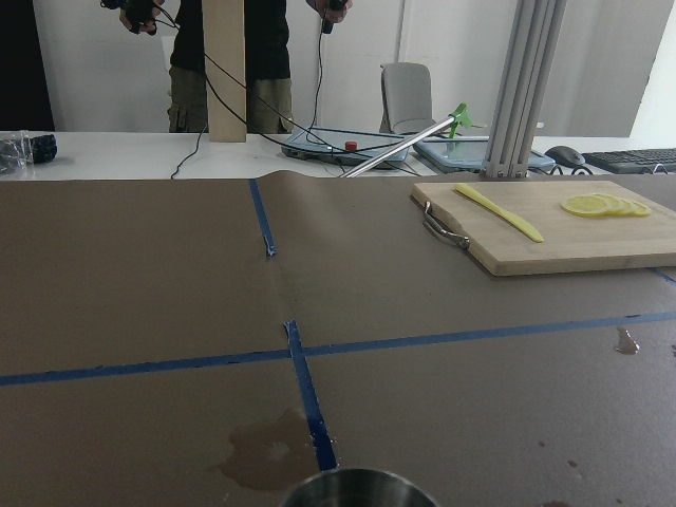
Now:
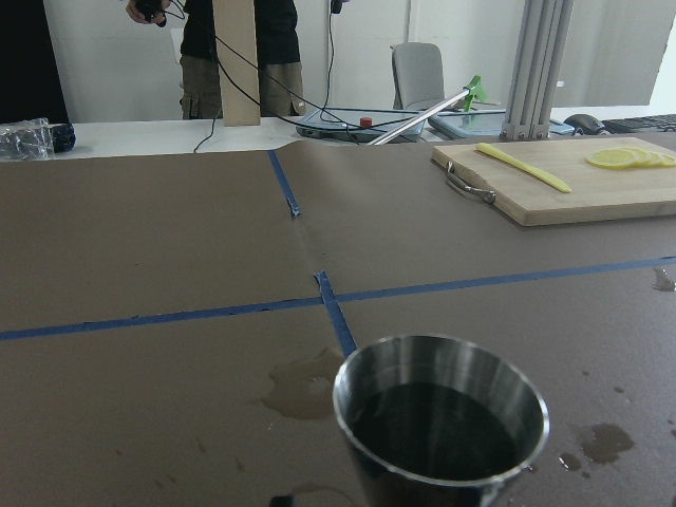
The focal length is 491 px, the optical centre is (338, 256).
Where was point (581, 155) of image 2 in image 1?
[556, 200]
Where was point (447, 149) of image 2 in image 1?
[426, 187]
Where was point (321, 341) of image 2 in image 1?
[285, 401]
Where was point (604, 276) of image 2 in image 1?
[569, 335]
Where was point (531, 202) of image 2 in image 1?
[504, 251]
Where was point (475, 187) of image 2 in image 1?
[451, 231]
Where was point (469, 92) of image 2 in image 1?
[454, 119]
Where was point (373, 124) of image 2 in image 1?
[358, 148]
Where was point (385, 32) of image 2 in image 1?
[376, 48]
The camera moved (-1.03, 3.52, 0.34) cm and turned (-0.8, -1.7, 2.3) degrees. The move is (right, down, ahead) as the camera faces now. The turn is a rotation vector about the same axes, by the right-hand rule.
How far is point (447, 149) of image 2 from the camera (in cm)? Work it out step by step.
Same point in image 1: (426, 187)
Lens distortion: small
Corrected for the turn = (426, 187) rotated by (0.8, 1.7, -2.3) degrees = (438, 176)
Shift in y = 176 - 149 = 27 px
Pixels from centre = 176 - 256 = -80 px
Depth = (focal length · move down - pixels from centre · move ahead) / shift = (491 · 3.52 - (-80) · 0.34) / 27 = (1728.32 - (-27.2)) / 27 = 1755.52 / 27 = 65.0 cm
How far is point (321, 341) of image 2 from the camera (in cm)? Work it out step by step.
Same point in image 1: (285, 401)
Lens distortion: small
Corrected for the turn = (285, 401) rotated by (0.8, 1.7, -2.3) degrees = (306, 395)
Shift in y = 395 - 341 = 54 px
Pixels from centre = 395 - 256 = 139 px
Depth = (focal length · move down - pixels from centre · move ahead) / shift = (491 · 3.52 - 139 · 0.34) / 54 = (1728.32 - 47.26) / 54 = 1681.06 / 54 = 31.1 cm
